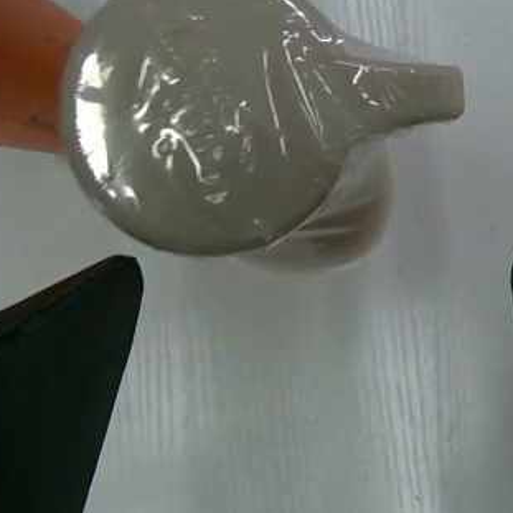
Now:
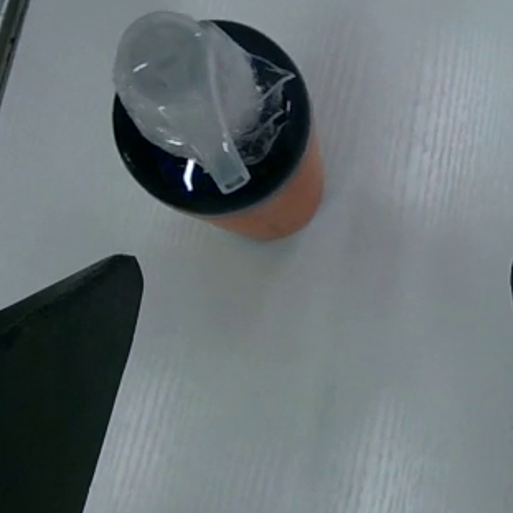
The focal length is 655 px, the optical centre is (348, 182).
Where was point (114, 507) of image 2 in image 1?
hidden
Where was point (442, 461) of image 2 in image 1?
[333, 322]
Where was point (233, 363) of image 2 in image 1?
hidden
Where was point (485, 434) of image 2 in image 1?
[370, 285]
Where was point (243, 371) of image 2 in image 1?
hidden
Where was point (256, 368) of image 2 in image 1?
hidden
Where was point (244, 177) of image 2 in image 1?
moved
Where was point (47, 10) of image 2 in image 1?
out of view
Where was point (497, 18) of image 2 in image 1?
out of view
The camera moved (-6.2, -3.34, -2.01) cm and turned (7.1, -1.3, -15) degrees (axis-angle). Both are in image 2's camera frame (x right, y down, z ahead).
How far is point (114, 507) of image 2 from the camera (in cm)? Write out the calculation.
Same point in image 1: hidden, so can't triangulate
Estimated depth ≈ 28.6 cm
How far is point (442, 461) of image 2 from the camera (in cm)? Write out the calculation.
Same point in image 1: (333, 322)
Lens distortion: small
Without the rotation = (333, 322) rotated by (-7.1, 1.3, 15) degrees = (300, 401)
Parallax in x = 300 − 442 = -142 px
Pixels from centre = 300 − 348 = -48 px
Depth = (focal length × move right − pixels from centre × move ahead) ÷ parallax = (655 × (-6.2) − (-48) × (-2.01)) ÷ (-142) = (-4061 − 96.48) ÷ (-142) = -4157.48 ÷ (-142) = 29.3 cm
